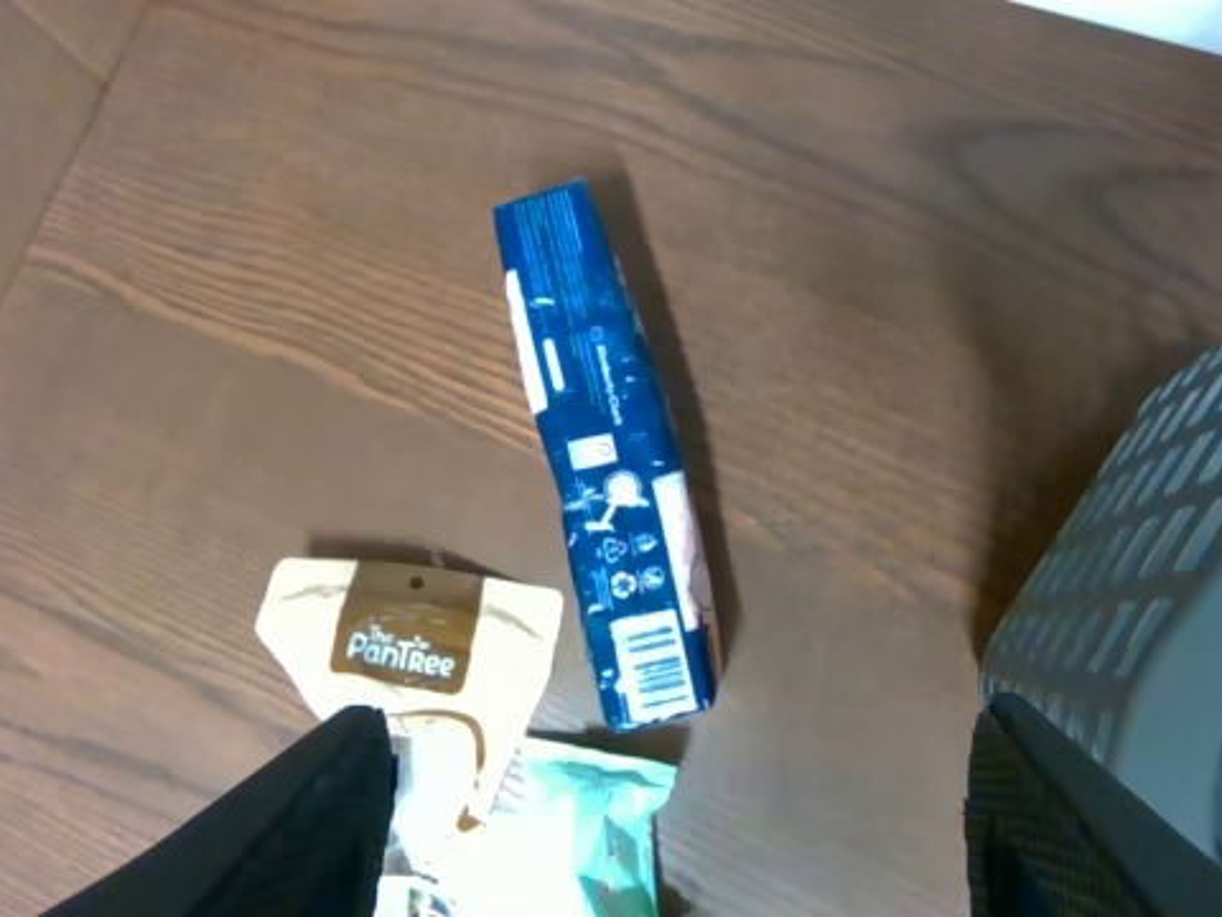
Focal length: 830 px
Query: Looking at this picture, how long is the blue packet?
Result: Around 0.262 metres
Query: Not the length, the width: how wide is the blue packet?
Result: Around 0.061 metres
